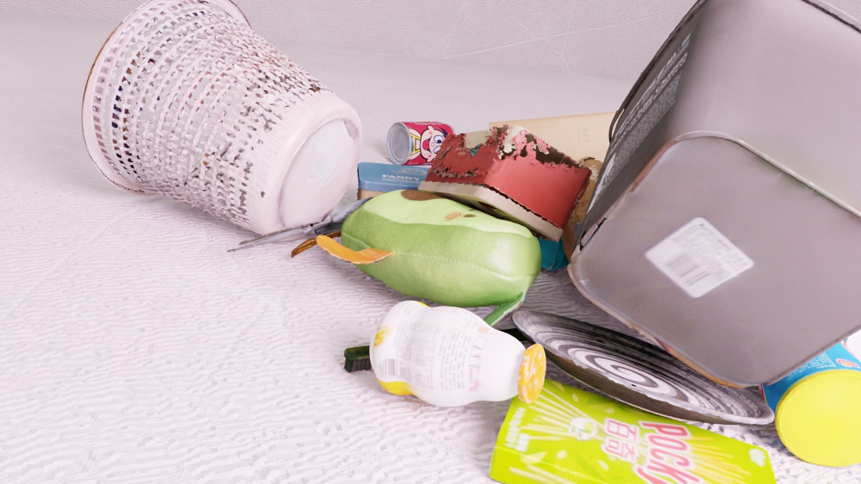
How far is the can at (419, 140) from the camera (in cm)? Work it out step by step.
Opposite edges: (387, 133), (453, 133)
Physical size: about 10.2 cm
Size in pixels = 453 - 387 = 66 px
Focal length: about 620 px
Distance = focal length * physical size / size in pixels = 620 * 10.2 / 66 = 95.8 cm
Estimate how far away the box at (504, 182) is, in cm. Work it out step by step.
Opposite edges: (440, 146), (577, 200)
Physical size: about 13.2 cm
Size in pixels = sqrt((577 - 440)^2 + (200 - 146)^2) = 147 px
Distance = focal length * physical size / size in pixels = 620 * 13.2 / 147 = 55.7 cm
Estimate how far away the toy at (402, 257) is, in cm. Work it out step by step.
Opposite edges: (318, 235), (519, 306)
Physical size: about 18.3 cm
Size in pixels = sqrt((519 - 318)^2 + (306 - 235)^2) = 213 px
Distance = focal length * physical size / size in pixels = 620 * 18.3 / 213 = 53.3 cm
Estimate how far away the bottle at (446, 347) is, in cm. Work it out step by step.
Opposite edges: (373, 336), (544, 382)
Physical size: about 11.2 cm
Size in pixels = sqrt((544 - 373)^2 + (382 - 336)^2) = 177 px
Distance = focal length * physical size / size in pixels = 620 * 11.2 / 177 = 39.2 cm
